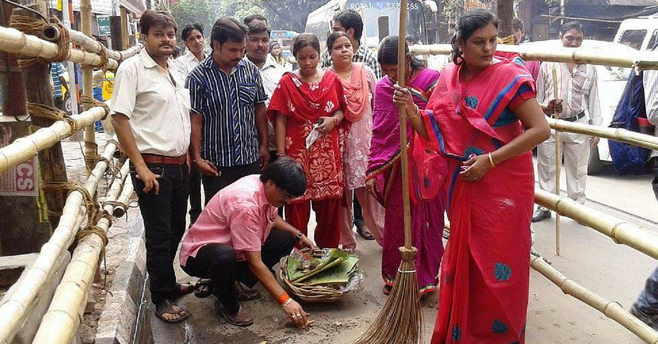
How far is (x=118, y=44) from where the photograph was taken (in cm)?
606

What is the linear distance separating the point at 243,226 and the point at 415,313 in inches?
38.1

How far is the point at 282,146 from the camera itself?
3766 millimetres

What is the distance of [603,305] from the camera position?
2625 mm

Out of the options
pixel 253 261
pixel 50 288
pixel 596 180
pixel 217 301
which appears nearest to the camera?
pixel 50 288

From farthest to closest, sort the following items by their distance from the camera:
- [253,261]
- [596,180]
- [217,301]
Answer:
[596,180], [217,301], [253,261]

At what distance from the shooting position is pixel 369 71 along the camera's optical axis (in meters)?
4.26

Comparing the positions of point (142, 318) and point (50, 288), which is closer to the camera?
point (50, 288)

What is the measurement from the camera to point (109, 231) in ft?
15.3

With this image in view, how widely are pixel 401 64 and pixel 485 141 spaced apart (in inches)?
19.8

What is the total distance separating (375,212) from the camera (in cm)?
416

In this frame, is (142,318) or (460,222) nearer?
(460,222)

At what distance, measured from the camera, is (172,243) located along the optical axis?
3.45 m

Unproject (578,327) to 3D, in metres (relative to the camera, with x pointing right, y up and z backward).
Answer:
(1.37, -0.85, -3.07)

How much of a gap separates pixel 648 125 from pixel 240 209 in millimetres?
2191

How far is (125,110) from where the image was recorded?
2834 millimetres

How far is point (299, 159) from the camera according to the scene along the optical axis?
12.5 ft

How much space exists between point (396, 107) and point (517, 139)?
1174 mm

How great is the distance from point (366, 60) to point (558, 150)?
1825mm

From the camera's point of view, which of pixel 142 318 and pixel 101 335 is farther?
pixel 142 318

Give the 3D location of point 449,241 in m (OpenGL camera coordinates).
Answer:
(0.56, -0.32, -2.59)

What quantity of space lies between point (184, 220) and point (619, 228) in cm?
240

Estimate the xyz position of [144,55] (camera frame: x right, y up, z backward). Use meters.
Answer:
(-0.98, 0.62, -2.97)
